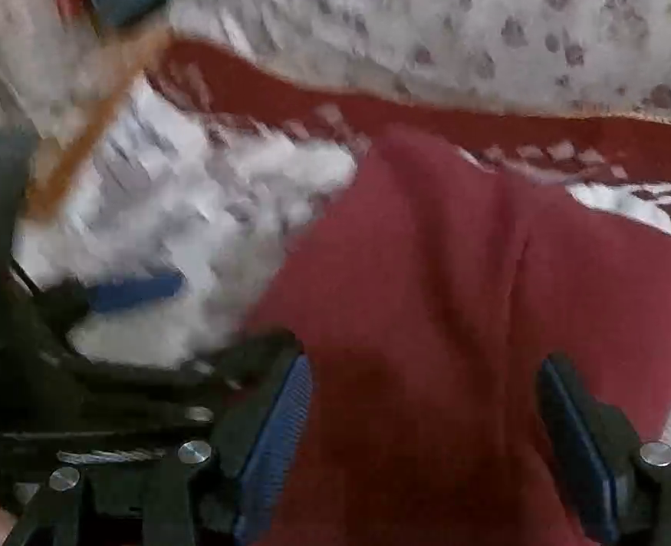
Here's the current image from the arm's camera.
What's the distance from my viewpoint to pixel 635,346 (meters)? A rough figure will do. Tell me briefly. Relative to the camera, pixel 635,346 sits at a depth of 0.14 meters.
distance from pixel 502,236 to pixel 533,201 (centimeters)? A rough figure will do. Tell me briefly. The distance separating pixel 502,236 and pixel 533,201 is roughly 3 centimeters.
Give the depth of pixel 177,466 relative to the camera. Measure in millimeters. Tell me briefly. In camera coordinates, pixel 177,466 has a depth of 78 millimeters.
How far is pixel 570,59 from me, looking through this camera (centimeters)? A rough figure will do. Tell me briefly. The depth of pixel 570,59 is 37 centimeters.
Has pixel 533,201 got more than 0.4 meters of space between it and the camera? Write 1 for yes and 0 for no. 0
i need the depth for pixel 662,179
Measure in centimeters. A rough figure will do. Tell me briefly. Seen from the camera, pixel 662,179 lies at a depth of 28 centimeters.
